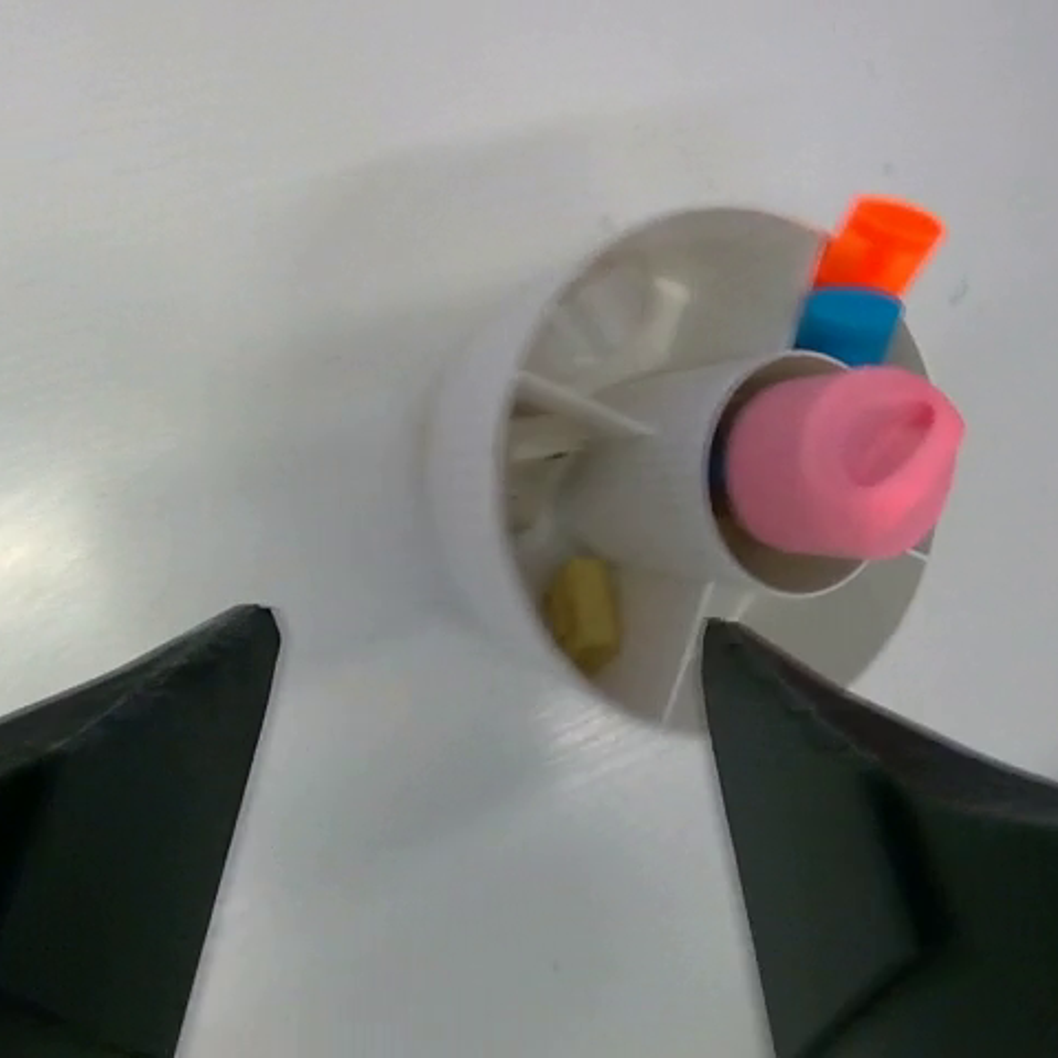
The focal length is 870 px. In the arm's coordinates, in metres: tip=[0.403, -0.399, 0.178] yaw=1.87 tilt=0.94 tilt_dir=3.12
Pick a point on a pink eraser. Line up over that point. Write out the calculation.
Pink eraser: pixel (838, 461)
Spot straight below the gripper: (322, 583)
Error right in the image: about 0.077 m
Error up in the image: about 0.033 m
Image right, in the arm's axes = (cos(yaw), sin(yaw)) = (cos(1.87), sin(1.87)) = (-0.295, 0.956)
Image up, in the arm's axes = (-sin(yaw), cos(yaw)) = (-0.956, -0.295)
Move = error right * image right + error up * image up = 0.077 * (-0.295, 0.956) + 0.033 * (-0.956, -0.295) = (-0.054, 0.064) m
Goal = tip + move = (0.403, -0.399) + (-0.054, 0.064) = (0.349, -0.335) m
Distance to move = sqrt((-0.054)^2 + 0.064^2) = 0.084 m
Already lined up (within 0.02 m)? 0.084 >= 0.02, so no
